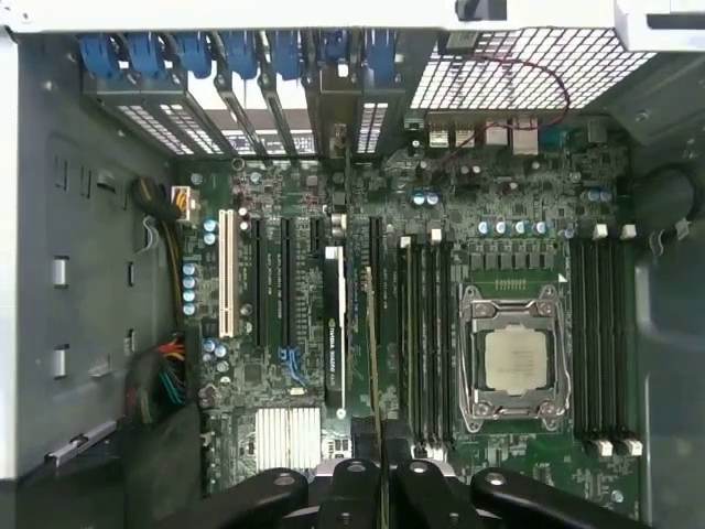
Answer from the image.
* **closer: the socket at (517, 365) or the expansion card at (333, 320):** The expansion card.
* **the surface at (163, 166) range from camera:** 287 millimetres.
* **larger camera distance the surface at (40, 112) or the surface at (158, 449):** The surface at (158, 449).
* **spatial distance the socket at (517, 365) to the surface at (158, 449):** 230 millimetres.
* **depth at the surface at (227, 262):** 294 millimetres.
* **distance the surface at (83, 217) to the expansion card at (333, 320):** 131 millimetres.
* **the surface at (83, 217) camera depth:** 201 millimetres.
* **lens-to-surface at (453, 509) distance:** 91 millimetres.
